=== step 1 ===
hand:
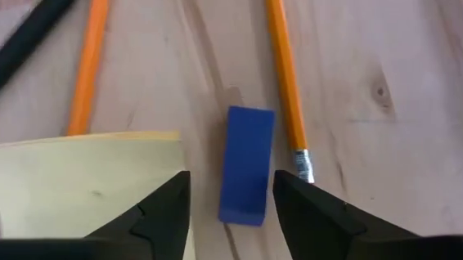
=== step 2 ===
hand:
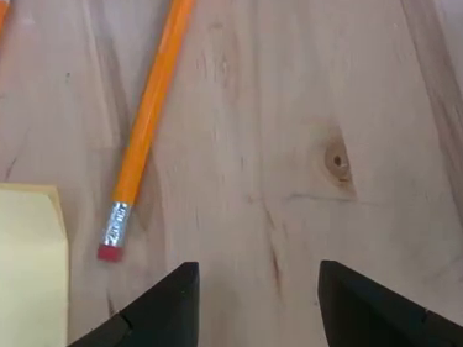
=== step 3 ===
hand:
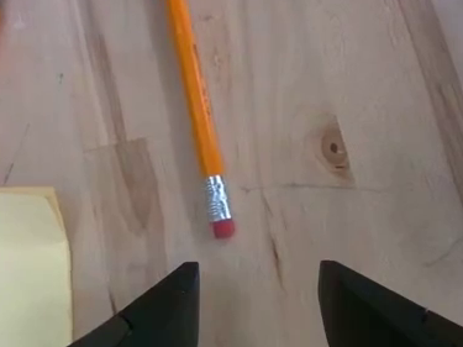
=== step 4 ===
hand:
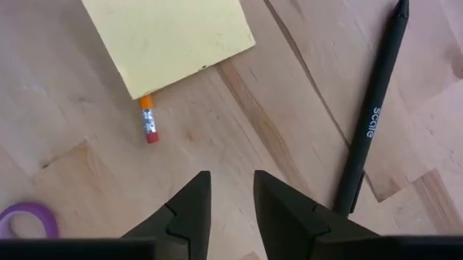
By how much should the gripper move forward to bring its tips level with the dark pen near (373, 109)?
0.057m
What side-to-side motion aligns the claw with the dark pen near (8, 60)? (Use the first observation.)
0.100m left
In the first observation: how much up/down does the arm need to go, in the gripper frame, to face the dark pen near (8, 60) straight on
0.048m up
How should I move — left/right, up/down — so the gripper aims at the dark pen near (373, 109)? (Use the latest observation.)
0.084m right, 0.018m up
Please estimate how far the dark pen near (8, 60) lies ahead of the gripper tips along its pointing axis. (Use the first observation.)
0.025m
